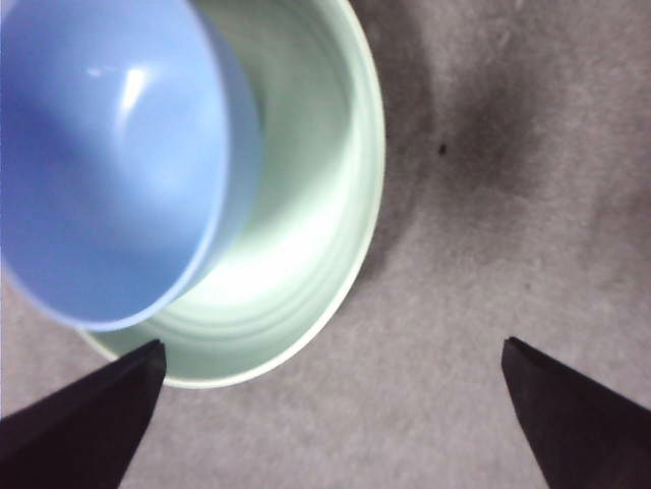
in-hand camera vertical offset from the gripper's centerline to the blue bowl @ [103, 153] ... 30 mm up
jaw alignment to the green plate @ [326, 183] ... 4 mm to the left, then 25 mm up
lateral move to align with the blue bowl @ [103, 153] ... 117 mm to the left
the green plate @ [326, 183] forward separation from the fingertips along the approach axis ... 86 mm
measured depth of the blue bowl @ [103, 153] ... 232 mm
